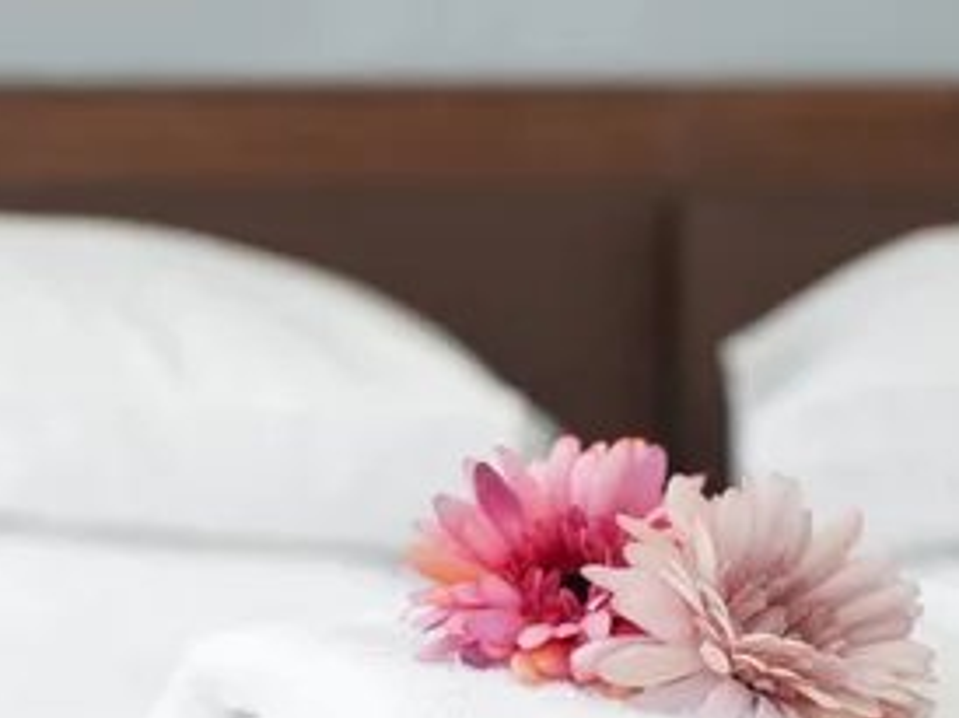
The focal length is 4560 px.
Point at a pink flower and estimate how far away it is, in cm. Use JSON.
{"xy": [761, 621], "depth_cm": 128.5}
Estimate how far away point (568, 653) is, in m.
1.315
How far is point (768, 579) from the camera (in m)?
1.291
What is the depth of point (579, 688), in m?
1.309
